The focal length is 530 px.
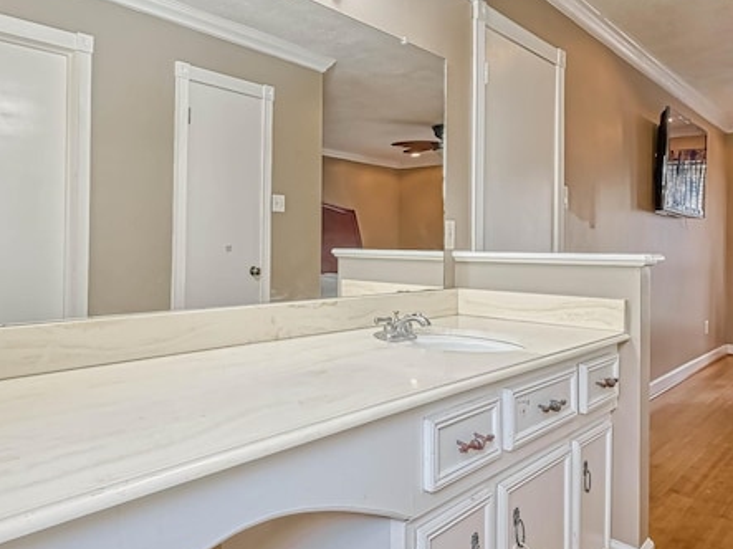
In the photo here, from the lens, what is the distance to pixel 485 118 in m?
2.21

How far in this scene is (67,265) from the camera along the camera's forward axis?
1.05 m

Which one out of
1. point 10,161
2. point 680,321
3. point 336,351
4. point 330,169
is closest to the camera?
point 10,161

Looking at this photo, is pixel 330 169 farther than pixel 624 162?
No

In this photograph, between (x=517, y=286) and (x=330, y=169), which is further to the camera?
(x=517, y=286)

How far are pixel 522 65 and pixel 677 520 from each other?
2.03 metres

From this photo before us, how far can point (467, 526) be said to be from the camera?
1141 millimetres

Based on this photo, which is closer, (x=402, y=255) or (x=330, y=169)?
(x=330, y=169)

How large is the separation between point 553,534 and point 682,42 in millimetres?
3108

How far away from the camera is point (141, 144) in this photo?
3.76 feet

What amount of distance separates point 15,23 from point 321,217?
851 millimetres

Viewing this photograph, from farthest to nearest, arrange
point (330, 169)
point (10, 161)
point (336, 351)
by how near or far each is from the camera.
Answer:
1. point (330, 169)
2. point (336, 351)
3. point (10, 161)

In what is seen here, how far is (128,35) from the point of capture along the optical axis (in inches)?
44.1

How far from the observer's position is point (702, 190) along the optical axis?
4527 millimetres

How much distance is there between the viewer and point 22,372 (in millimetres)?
991

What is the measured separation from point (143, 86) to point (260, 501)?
89 centimetres

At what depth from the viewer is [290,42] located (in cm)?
147

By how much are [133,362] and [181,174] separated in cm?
43

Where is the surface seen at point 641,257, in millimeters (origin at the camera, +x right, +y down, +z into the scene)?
(858, -56, 1670)

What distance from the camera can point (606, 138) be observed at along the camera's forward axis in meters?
3.21

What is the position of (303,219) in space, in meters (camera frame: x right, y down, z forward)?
(-0.18, -0.16, 1.51)

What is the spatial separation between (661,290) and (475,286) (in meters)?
2.36

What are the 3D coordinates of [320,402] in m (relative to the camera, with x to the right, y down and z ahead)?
(-0.08, 0.21, 0.91)
